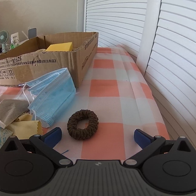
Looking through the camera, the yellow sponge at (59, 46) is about 0.273 metres away.
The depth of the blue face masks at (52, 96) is 0.165 metres.
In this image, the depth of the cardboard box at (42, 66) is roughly 0.183 metres.
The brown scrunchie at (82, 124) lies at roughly 0.160 metres from the camera.
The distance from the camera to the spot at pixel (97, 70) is 0.277 metres.
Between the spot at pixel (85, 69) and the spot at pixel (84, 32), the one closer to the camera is the spot at pixel (85, 69).
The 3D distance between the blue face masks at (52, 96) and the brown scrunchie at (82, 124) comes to 0.063 metres.
